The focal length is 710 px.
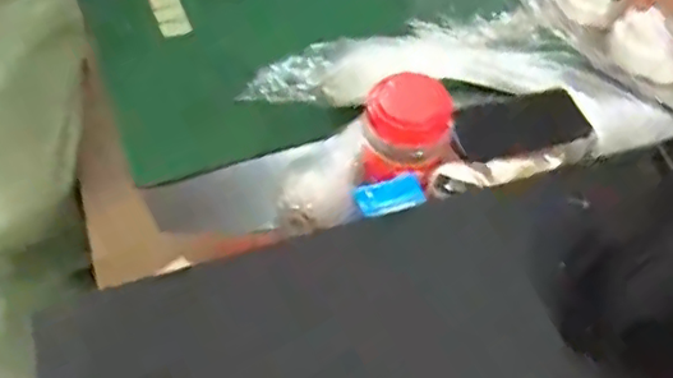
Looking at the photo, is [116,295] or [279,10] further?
[279,10]

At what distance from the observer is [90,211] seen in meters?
0.841

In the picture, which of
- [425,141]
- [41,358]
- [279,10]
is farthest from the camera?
[279,10]

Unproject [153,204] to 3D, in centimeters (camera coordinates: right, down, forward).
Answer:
(-20.9, 1.8, 83.9)

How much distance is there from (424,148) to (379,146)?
47 mm

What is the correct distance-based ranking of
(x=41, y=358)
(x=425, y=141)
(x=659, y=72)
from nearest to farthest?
1. (x=425, y=141)
2. (x=41, y=358)
3. (x=659, y=72)

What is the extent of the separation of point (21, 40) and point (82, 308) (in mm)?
345

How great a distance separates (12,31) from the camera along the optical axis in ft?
2.935

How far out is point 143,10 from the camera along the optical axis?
3.238 ft

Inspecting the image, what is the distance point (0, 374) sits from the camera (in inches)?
33.26

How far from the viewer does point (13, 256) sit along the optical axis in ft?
2.531

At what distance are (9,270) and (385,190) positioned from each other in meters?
0.403

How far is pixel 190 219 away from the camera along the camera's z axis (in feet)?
2.784

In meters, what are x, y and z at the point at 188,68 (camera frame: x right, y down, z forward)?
(-0.205, -0.168, 1.015)

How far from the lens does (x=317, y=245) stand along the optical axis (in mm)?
763

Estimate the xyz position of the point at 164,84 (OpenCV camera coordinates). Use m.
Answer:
(-0.237, -0.144, 1.009)

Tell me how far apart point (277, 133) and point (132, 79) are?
25.3 cm

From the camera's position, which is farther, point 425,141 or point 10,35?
point 10,35

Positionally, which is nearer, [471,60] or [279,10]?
[471,60]

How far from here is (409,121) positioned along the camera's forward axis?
2.454 ft

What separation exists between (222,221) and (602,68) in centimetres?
53.1

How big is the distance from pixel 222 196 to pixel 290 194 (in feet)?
0.391

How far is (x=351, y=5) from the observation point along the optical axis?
118.3cm
